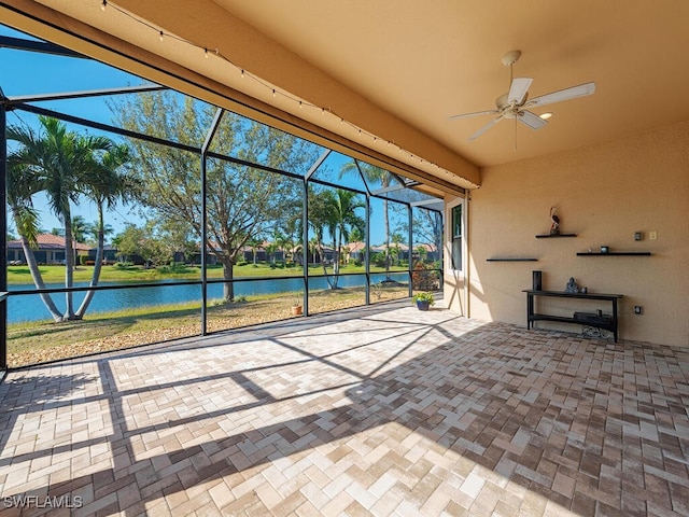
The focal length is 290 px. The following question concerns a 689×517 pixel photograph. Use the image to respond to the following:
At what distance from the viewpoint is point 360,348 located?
158 inches

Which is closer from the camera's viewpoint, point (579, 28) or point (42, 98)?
point (579, 28)

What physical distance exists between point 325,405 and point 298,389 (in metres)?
0.41

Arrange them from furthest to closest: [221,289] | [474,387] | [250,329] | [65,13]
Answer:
[221,289], [250,329], [474,387], [65,13]

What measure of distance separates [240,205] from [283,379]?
262 inches

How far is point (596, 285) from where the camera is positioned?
461 centimetres

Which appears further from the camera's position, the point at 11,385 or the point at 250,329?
the point at 250,329

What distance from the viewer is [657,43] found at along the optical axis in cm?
239

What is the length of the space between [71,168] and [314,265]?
6735 millimetres

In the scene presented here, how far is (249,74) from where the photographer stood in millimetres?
2324

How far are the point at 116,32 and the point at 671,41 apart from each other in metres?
4.26

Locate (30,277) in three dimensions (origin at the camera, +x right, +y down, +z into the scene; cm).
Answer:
(-472, 28, 429)

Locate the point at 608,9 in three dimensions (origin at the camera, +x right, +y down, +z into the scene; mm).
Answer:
(1915, -1806, 2066)

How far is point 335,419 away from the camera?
7.39ft

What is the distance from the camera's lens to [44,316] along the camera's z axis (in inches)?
194

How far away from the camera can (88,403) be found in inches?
99.6

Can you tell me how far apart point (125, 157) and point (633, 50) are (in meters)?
8.29

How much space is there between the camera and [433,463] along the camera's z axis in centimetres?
177

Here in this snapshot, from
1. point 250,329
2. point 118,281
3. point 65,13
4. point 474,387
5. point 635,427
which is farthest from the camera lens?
point 118,281

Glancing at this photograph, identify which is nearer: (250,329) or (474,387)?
(474,387)

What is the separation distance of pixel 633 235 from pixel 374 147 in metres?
4.19

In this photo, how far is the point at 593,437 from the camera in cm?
202

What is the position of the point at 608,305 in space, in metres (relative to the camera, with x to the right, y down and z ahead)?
(4.20, 0.74, 4.54)
